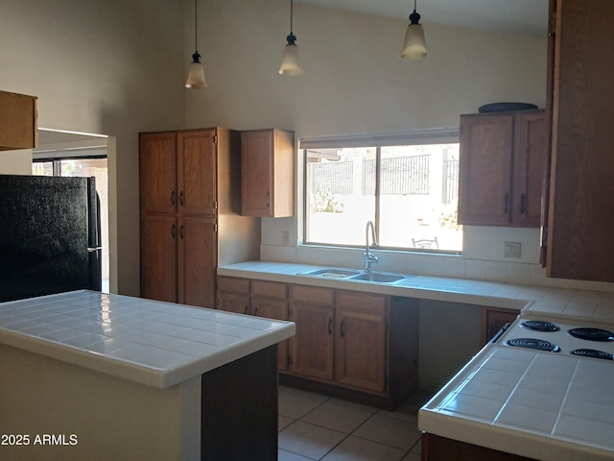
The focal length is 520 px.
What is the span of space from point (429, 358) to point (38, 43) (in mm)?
3767

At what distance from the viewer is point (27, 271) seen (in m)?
2.66

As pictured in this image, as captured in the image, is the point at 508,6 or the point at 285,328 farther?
the point at 508,6

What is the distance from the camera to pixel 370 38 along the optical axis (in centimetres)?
402

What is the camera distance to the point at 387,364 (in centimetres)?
350

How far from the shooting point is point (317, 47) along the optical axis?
4.28m

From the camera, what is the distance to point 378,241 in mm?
4180

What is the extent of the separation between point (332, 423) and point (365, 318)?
71 centimetres

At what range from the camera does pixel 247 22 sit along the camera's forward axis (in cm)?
466

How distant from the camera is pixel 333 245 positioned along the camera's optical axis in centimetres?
445

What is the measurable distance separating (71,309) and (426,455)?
1.70m

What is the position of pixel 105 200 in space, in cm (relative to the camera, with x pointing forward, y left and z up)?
(548, 213, 32)

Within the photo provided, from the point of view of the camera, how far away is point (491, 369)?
172cm

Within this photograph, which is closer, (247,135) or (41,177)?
(41,177)

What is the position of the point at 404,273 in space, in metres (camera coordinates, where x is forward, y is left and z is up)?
(4.00, -0.75, -0.33)

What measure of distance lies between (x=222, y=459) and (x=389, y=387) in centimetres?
185

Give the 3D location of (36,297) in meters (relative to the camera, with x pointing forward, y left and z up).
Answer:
(2.65, 1.38, -0.34)

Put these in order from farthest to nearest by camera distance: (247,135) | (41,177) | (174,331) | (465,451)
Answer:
(247,135) > (41,177) > (174,331) > (465,451)

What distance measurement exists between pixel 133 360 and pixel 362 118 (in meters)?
2.96

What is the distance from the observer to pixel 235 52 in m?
4.75

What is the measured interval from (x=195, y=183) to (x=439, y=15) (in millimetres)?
2267

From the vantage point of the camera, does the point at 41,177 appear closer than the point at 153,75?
Yes

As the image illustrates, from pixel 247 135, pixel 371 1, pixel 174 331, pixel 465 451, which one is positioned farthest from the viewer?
pixel 247 135
